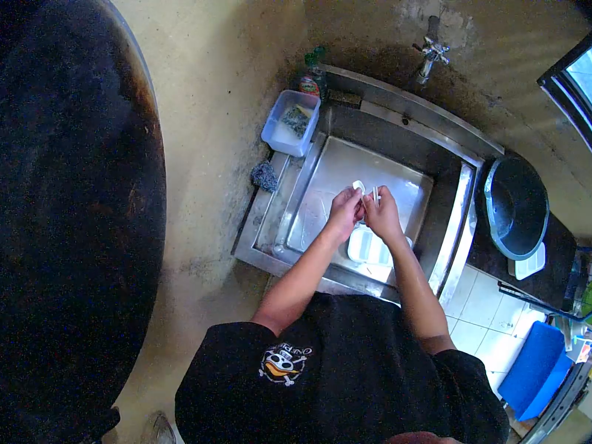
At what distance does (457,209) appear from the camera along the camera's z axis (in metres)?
0.584

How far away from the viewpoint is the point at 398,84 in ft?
1.703

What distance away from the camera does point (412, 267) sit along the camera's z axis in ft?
1.289

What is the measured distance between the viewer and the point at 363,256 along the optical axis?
32.36 inches

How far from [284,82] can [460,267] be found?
752 mm

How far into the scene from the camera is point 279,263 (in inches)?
24.22

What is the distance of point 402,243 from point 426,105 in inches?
17.62

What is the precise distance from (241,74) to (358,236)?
652 millimetres

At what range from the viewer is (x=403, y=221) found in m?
0.816

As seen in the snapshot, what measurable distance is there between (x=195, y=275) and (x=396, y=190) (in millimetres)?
755

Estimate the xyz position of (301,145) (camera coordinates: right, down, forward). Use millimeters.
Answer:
(12, -209, 596)

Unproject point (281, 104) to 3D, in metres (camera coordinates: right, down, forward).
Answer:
(-0.043, -0.329, 0.574)

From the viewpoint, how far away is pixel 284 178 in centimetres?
65.3

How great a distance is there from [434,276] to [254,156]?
63.5 cm

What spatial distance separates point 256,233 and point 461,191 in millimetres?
663

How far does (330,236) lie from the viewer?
46.5cm

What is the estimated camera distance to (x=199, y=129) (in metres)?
0.339

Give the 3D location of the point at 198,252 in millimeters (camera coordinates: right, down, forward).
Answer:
(-226, 70, 491)
